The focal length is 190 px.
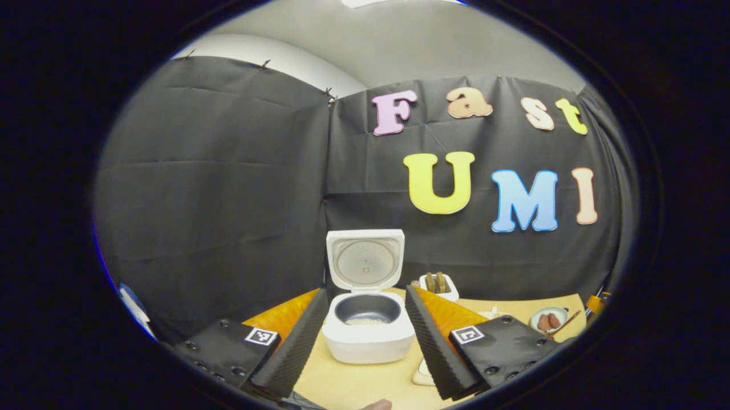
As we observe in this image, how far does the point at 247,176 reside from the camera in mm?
712

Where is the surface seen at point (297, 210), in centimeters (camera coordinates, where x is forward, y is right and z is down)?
(95.8, -37.9, 2.0)

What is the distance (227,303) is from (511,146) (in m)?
1.564

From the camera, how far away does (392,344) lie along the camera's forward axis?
12.12 inches

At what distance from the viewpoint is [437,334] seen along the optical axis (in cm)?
6.9

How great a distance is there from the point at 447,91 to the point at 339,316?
1337 mm

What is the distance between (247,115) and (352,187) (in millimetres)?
764

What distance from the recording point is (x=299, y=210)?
96.9 cm

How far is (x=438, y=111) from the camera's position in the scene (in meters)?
0.818

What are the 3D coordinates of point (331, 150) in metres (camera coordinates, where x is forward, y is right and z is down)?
(1.161, -0.231, -0.435)

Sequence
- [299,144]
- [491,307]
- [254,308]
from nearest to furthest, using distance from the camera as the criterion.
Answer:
1. [491,307]
2. [254,308]
3. [299,144]

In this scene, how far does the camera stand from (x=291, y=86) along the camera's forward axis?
872 mm

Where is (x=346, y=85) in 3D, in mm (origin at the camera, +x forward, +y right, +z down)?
(2149, -290, -2075)

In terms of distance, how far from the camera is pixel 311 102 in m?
1.033

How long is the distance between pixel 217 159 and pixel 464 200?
1.142 m

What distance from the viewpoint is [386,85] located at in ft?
3.292

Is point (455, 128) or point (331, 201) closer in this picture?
point (455, 128)

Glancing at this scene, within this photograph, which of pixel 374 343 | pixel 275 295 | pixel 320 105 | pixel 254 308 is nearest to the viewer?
pixel 374 343

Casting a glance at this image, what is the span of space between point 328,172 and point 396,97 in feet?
2.353

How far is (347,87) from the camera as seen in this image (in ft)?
7.107

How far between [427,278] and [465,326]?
662 mm

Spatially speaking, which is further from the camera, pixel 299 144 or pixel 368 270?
pixel 299 144

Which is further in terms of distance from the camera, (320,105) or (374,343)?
(320,105)
